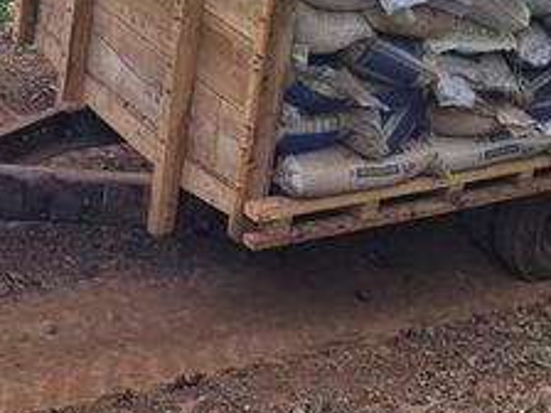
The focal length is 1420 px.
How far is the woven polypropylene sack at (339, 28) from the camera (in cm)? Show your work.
Edge pixels: (295, 21), (374, 35)
True span: about 19.0 cm
Apparent span = sqrt((374 - 295)^2 + (35 - 21)^2) = 80 px
Depth = focal length * true span / apparent span = 1420 * 19.0 / 80 = 337.2 cm
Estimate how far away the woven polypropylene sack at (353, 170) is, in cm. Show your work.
Edge pixels: (272, 180), (435, 153)
True span: about 40.4 cm
Apparent span = sqrt((435 - 272)^2 + (180 - 153)^2) = 165 px
Depth = focal length * true span / apparent span = 1420 * 40.4 / 165 = 347.7 cm
